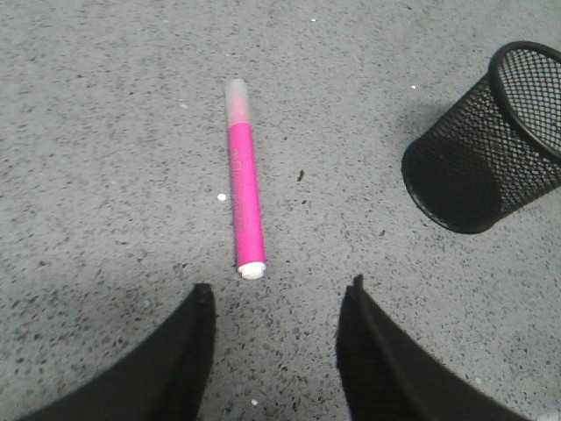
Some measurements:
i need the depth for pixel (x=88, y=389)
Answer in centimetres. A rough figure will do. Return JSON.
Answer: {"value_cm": 7}
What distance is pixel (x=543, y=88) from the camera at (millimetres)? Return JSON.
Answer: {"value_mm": 268}
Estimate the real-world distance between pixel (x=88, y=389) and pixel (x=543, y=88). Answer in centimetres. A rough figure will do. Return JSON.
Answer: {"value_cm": 29}
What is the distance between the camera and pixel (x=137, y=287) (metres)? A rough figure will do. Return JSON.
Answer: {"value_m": 0.22}
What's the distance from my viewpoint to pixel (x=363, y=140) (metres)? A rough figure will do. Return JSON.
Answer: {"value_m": 0.32}
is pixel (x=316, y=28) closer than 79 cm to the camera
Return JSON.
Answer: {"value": true}
